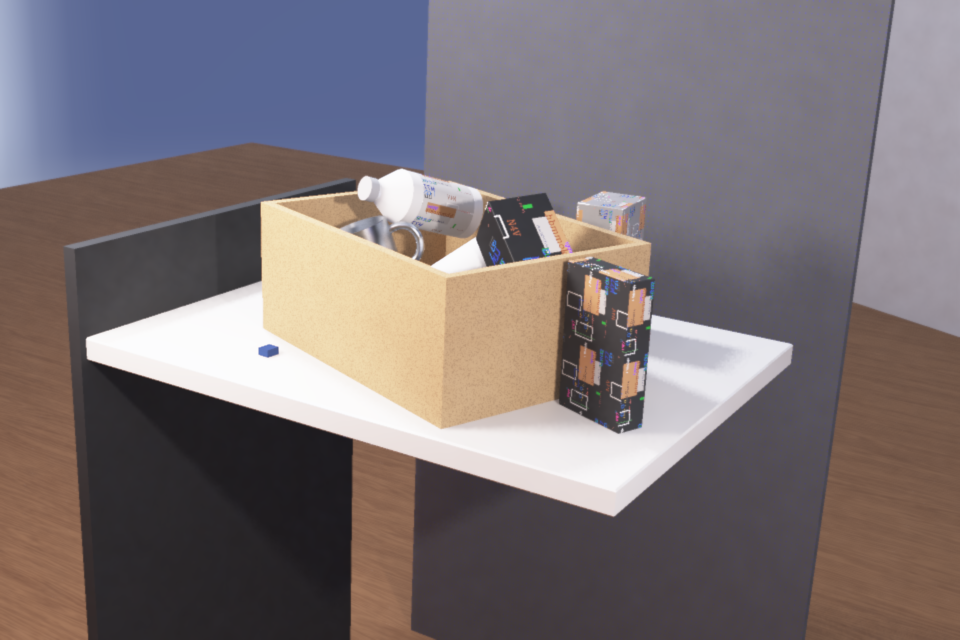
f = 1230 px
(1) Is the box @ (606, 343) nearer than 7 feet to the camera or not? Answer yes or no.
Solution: yes
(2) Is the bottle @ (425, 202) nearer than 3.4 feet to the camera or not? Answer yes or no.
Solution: no
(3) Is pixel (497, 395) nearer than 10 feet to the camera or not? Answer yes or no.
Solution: yes
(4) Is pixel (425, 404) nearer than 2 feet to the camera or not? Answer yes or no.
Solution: no
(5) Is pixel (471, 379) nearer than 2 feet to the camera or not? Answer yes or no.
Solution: no
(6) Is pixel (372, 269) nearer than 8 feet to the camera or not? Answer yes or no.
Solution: yes
